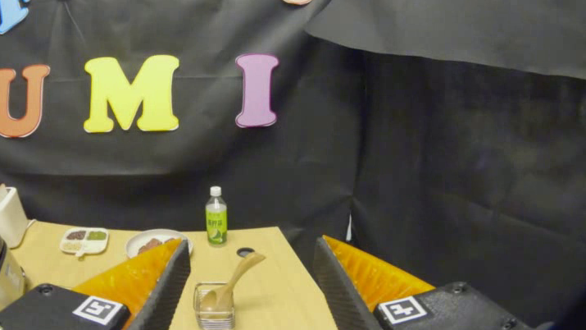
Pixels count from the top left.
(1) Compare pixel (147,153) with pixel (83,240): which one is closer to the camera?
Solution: Looks like pixel (83,240).
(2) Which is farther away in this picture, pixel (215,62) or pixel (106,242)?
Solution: Pixel (215,62) is further away.
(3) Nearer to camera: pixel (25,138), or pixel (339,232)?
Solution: Should be pixel (25,138).
